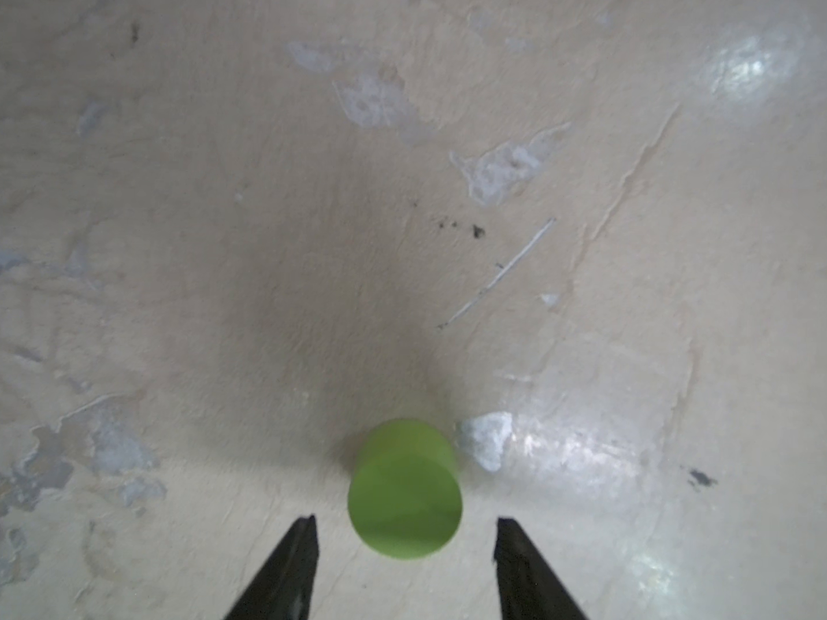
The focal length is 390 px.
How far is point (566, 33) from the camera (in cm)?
9.4
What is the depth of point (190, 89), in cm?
10.0
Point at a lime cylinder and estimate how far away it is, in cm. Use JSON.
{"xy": [403, 496], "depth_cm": 9.9}
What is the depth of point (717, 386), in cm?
10.8
